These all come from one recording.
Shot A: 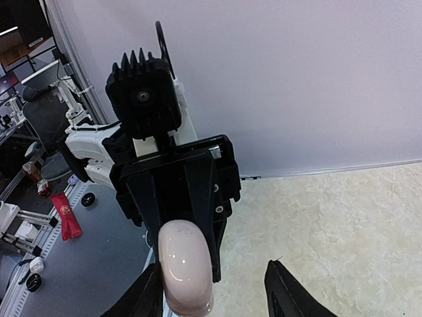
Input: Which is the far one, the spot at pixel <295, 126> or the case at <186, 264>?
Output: the spot at pixel <295, 126>
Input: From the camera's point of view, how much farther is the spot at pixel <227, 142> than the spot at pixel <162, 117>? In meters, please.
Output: 0.041 metres
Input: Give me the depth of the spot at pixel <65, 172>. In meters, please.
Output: 1.539 metres
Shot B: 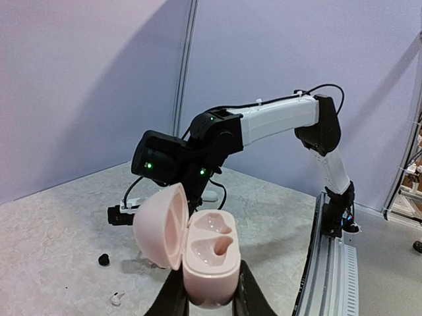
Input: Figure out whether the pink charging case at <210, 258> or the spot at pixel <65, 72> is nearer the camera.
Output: the pink charging case at <210, 258>
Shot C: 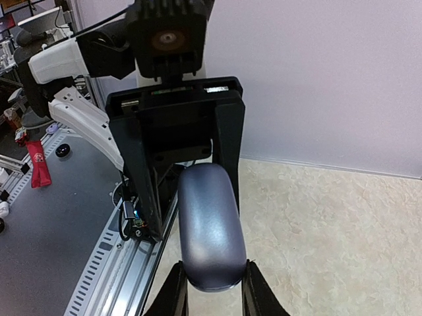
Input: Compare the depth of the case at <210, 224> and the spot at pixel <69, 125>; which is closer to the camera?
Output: the case at <210, 224>
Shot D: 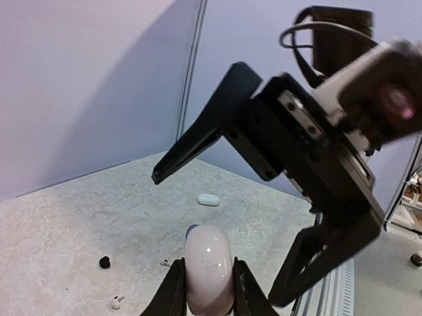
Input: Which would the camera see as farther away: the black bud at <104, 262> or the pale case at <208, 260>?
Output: the black bud
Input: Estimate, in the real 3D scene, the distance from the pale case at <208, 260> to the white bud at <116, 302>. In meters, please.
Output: 0.336 metres
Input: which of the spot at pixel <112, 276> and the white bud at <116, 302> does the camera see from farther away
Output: the spot at pixel <112, 276>
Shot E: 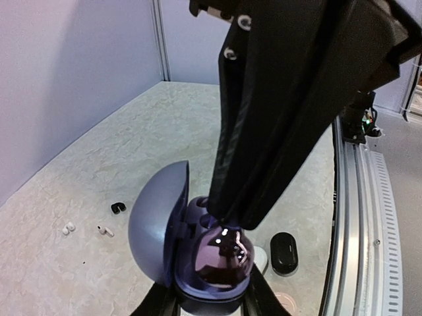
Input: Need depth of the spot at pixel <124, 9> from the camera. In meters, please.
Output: 0.669 metres
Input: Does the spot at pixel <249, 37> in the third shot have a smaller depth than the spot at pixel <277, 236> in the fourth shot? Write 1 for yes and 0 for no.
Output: 1
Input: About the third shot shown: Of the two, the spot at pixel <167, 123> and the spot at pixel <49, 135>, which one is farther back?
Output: the spot at pixel <49, 135>
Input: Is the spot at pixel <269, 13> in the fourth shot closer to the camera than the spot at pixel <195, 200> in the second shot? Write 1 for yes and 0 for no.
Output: 0
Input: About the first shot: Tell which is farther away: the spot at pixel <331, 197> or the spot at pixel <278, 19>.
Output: the spot at pixel <331, 197>
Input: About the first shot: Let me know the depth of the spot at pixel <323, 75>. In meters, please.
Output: 0.396 metres
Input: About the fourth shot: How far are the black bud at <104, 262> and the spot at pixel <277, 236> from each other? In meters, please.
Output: 0.437 metres
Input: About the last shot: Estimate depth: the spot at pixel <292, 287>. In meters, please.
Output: 0.260 metres
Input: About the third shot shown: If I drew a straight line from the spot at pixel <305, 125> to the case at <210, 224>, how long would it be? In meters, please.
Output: 0.481 metres
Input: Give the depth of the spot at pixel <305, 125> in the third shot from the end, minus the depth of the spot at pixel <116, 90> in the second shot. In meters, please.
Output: -0.230 metres
